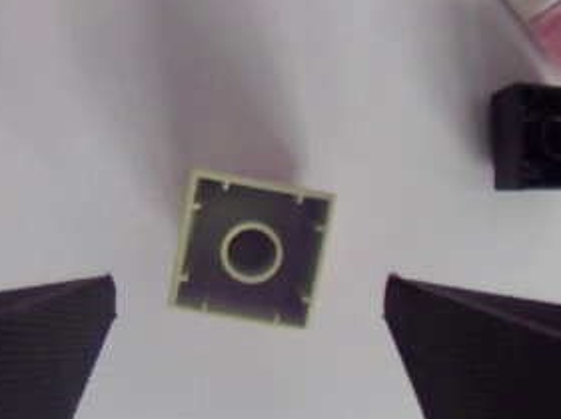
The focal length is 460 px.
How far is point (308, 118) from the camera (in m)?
0.141
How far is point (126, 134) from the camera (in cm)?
14.5
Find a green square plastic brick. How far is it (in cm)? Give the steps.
Position in the image: (258, 222)
Opposite edges: (183, 237), (321, 261)
Size in pixels = sqrt((321 - 183)^2 + (261 - 237)^2) = 140 px
Actual size ≈ 3.1 cm
Depth = focal length * actual size / size in pixels = 460 * 3.1 / 140 = 10.2 cm
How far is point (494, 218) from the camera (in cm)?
13.5
